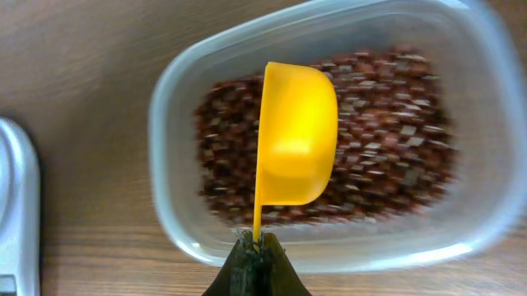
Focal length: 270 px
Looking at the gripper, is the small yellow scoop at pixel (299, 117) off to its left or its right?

Right, judging by the image.

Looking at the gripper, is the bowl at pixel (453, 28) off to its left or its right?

Right, judging by the image.

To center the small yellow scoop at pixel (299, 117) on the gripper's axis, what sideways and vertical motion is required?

You'd move 1.6cm right and 3.6cm up.

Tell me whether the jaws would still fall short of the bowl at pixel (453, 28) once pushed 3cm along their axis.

yes

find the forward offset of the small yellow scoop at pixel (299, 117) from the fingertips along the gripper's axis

It's 3.6cm.

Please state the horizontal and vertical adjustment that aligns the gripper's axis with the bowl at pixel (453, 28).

Shift 8.1cm right and 7.1cm up.

